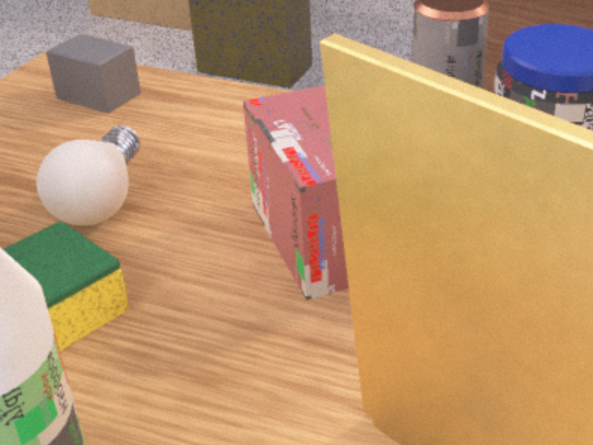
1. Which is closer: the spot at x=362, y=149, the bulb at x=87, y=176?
the spot at x=362, y=149
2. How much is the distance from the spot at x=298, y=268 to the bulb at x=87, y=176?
0.155 m
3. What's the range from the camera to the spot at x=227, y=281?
0.561 m
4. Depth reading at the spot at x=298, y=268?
0.541 m
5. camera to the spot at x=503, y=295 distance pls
0.314 m
